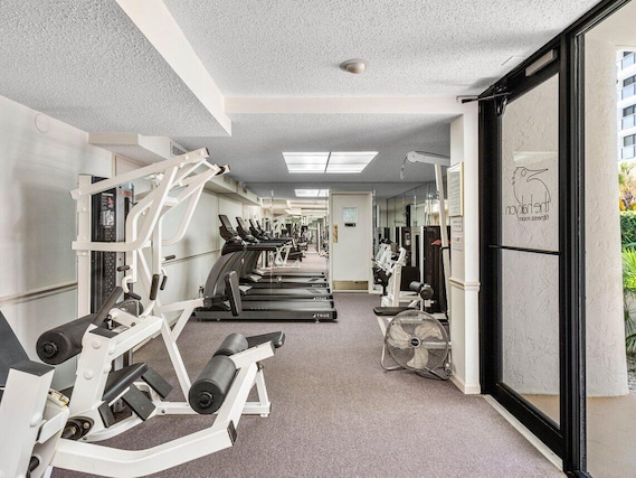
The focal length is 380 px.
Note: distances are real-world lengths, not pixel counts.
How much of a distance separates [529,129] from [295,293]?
15.1ft

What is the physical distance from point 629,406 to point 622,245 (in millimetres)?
1075

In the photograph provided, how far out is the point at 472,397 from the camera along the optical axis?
118 inches

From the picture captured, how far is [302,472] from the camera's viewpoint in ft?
6.69

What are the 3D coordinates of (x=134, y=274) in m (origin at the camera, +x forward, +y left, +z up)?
(2.63, 1.28, -0.25)

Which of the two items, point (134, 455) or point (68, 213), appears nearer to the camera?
point (134, 455)

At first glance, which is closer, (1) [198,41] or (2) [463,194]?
(1) [198,41]

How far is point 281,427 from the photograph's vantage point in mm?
2502

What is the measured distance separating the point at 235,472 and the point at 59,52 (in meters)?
2.27

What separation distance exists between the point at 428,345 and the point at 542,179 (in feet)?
5.24

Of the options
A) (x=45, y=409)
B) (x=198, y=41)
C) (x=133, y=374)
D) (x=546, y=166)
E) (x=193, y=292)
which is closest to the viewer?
(x=45, y=409)

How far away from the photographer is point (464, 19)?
6.50 feet

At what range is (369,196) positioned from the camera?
784 centimetres

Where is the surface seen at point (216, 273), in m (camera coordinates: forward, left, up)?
(4.12, 1.10, -0.37)

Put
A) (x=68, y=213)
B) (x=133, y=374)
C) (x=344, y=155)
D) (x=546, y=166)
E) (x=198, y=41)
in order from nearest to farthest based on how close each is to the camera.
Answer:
(x=133, y=374), (x=198, y=41), (x=546, y=166), (x=68, y=213), (x=344, y=155)

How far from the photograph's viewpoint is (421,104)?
3112 mm

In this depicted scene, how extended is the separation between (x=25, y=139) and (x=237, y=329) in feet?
10.5

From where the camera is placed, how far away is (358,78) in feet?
9.02

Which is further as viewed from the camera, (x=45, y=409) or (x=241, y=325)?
(x=241, y=325)

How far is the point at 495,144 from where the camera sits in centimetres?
296

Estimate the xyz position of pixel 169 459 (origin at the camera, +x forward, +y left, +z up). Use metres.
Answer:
(1.45, 0.57, -0.84)

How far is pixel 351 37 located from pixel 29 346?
2943 mm

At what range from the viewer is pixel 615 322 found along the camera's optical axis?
2707mm
